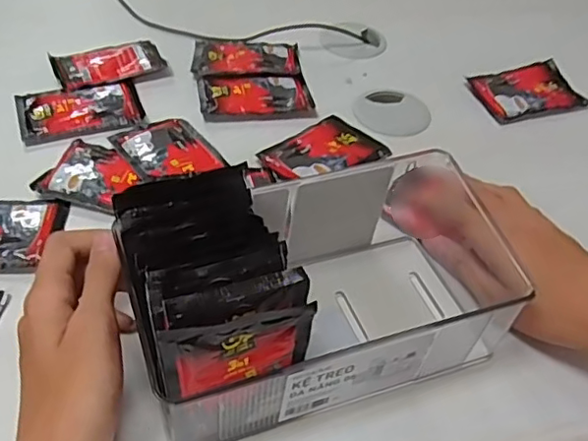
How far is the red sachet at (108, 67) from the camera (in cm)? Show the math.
Edge pixels: (53, 73), (162, 57)
Physical size ~ 10.1 cm
Apparent size = sqrt((162 - 53)**2 + (73 - 57)**2) = 110 px
Focal length ~ 580 px
Depth = focal length * physical size / apparent size = 580 * 10.1 / 110 = 53.3 cm
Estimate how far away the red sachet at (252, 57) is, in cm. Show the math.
Edge pixels: (192, 60), (299, 60)
Physical size ~ 10.2 cm
Apparent size = 299 - 192 = 107 px
Depth = focal length * physical size / apparent size = 580 * 10.2 / 107 = 55.3 cm
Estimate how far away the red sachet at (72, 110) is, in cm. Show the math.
Edge pixels: (17, 121), (141, 104)
Physical size ~ 10.6 cm
Apparent size = sqrt((141 - 17)**2 + (121 - 104)**2) = 125 px
Depth = focal length * physical size / apparent size = 580 * 10.6 / 125 = 49.2 cm
